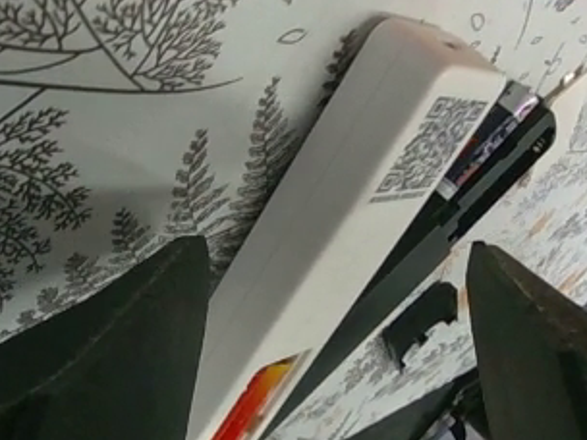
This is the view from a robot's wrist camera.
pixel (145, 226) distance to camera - 15 centimeters
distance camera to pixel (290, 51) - 14 centimeters
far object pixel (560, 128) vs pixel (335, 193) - pixel (560, 128)
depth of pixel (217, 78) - 13 centimeters
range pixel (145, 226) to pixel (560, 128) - 19 centimeters
